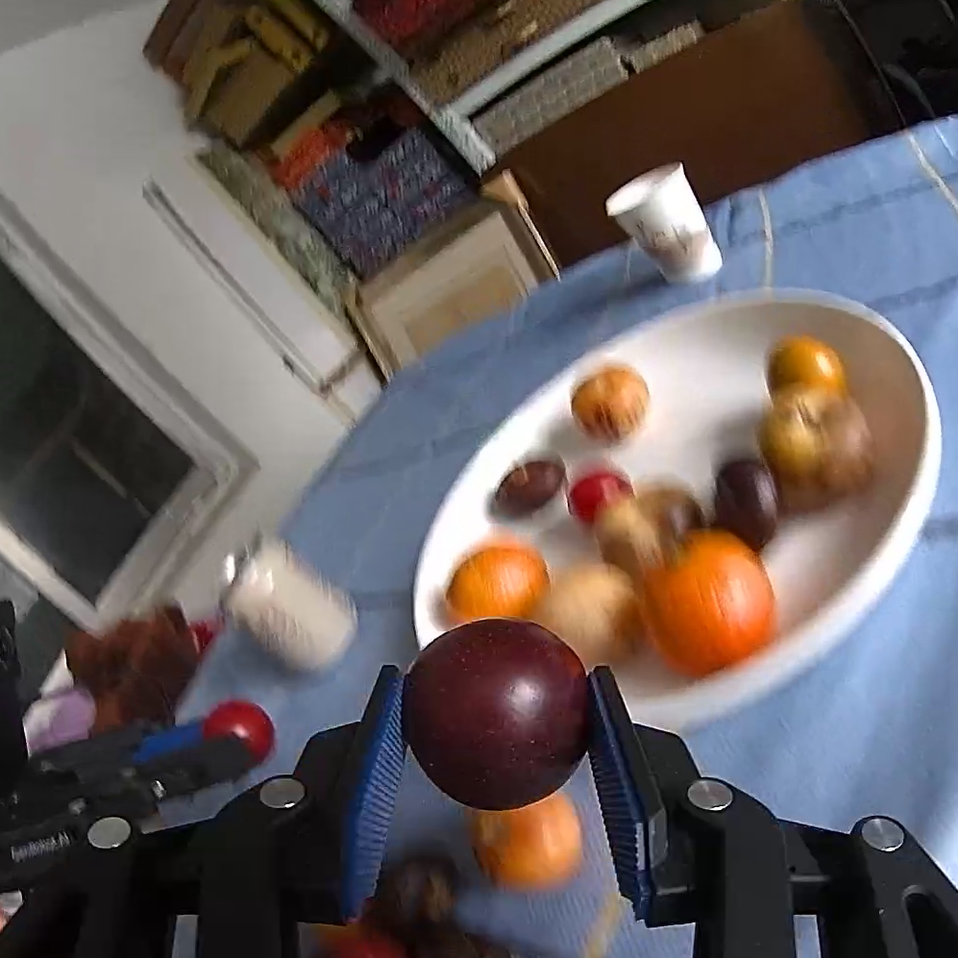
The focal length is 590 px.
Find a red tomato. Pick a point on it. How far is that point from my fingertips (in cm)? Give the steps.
Where the fingertips would meet: pixel (503, 696), depth ≈ 12.9 cm
Red tomato: pixel (582, 500), depth ≈ 27.1 cm
Ahead = object depth − fingertip depth = 27.1 − 12.9 = 14.2 cm
Right of the fingertips ≈ 3.7 cm
Down from the fingertips ≈ -5.2 cm
Total distance = √(ahead² + right² + down²) = √(14.2² + 3.7² + (-5.2)²) = 15.6 cm
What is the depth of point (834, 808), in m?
0.138
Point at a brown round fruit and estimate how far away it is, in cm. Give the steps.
Position in the image: (609, 405)
Opposite edges: (578, 425), (645, 383)
Apparent span = √((645 − 578)² + (425 − 383)²) = 79 px
Real span ≈ 4.3 cm
Distance = focal length × real span / apparent span = 590 × 4.3 / 79 = 32.1 cm
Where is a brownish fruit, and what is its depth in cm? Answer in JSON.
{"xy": [497, 695], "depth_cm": 10.7}
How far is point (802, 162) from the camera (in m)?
0.905
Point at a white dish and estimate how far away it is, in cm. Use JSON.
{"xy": [833, 560], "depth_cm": 18.7}
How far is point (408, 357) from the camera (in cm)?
163.0
